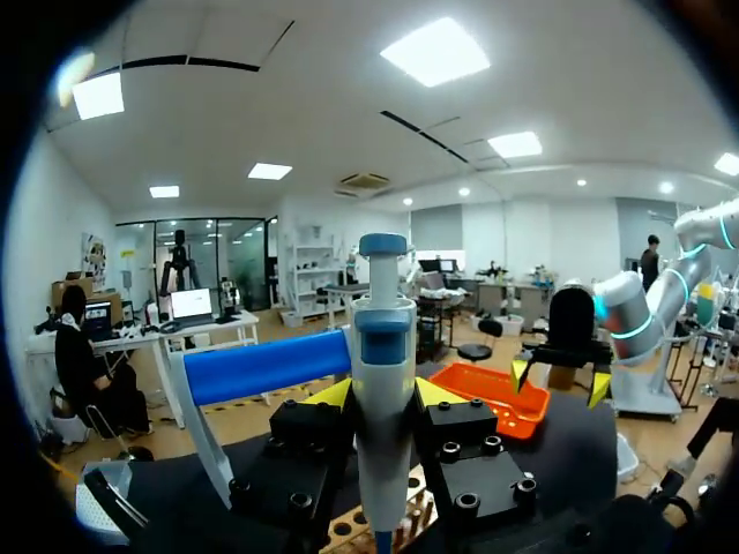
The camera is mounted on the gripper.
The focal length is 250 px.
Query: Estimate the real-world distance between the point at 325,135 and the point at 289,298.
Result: Approximately 3.27m
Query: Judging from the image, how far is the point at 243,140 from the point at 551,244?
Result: Approximately 5.46m
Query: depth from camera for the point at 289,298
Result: Approximately 4.70m
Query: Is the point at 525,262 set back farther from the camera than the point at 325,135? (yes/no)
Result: Yes
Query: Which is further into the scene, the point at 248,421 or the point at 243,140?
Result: The point at 243,140
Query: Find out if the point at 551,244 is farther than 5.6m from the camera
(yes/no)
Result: No
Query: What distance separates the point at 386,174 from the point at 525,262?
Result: Approximately 3.30m
